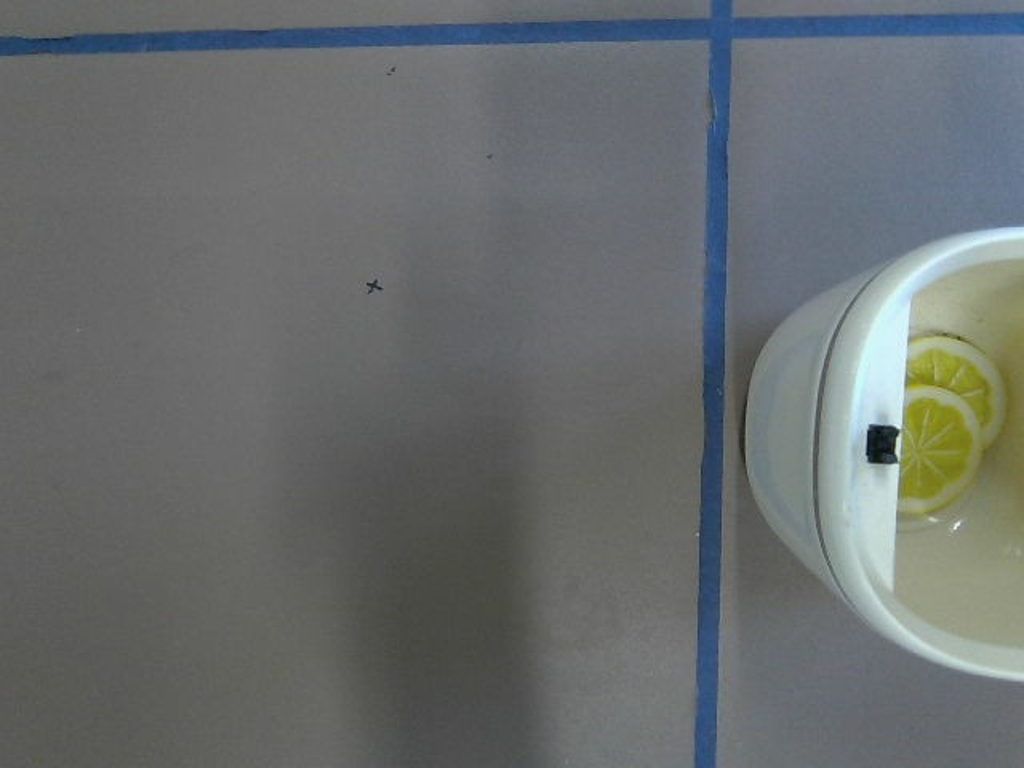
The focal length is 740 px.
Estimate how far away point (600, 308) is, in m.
0.363
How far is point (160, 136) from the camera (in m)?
0.380
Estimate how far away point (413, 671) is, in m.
0.371
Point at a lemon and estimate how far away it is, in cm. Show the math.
Pixel: (940, 444)
Endpoints: (938, 507), (943, 389)
Apparent span = sqrt((943 - 938)^2 + (507 - 389)^2) = 118 px
Real span: about 5.6 cm
Distance from the camera = focal length * real span / apparent span = 740 * 5.6 / 118 = 35.1 cm
